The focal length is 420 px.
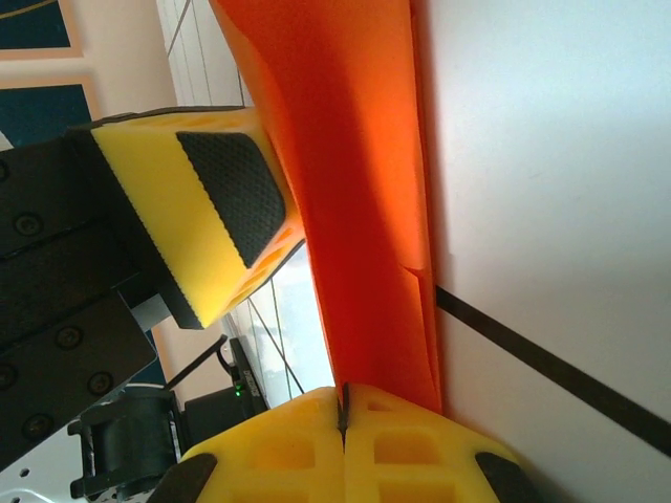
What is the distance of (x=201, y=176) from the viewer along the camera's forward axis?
0.08 meters

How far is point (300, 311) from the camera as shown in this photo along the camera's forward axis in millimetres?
172

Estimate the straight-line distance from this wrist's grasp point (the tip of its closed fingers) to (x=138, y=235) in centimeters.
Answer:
7.0

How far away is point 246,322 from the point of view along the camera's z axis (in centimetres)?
36.1

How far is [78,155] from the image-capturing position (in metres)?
0.11

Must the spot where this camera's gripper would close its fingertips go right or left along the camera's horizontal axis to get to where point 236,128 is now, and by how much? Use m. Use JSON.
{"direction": "left", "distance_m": 0.022}

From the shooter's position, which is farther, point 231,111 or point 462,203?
point 231,111

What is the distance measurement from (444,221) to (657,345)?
3.4 cm

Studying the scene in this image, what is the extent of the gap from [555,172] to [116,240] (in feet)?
0.38

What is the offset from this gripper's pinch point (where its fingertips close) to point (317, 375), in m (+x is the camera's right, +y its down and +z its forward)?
(-0.010, 0.015, 0.077)

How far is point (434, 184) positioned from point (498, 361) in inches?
1.15

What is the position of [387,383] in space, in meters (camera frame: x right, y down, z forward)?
(0.011, 0.027, 0.089)

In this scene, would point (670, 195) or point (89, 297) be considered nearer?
point (670, 195)

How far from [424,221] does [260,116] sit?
0.04 meters

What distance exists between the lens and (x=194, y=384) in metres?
0.71

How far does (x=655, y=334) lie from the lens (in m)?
0.04

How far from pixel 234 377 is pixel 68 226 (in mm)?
368

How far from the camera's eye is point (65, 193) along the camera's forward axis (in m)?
0.11

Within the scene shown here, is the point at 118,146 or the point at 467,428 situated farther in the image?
the point at 118,146

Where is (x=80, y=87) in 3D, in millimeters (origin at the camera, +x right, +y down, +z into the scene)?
(-325, -215, 522)

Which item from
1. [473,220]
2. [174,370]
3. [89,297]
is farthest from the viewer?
[174,370]

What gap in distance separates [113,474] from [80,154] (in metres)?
0.30

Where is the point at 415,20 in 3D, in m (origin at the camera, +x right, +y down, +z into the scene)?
(0.012, -0.036, 0.062)

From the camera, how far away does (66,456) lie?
0.32m

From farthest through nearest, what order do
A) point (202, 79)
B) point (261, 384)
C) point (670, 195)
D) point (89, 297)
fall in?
1. point (261, 384)
2. point (202, 79)
3. point (89, 297)
4. point (670, 195)

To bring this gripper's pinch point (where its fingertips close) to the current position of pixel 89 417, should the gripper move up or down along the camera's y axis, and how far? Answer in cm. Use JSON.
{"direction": "down", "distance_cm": 10.0}

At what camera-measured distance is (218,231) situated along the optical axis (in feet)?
0.29
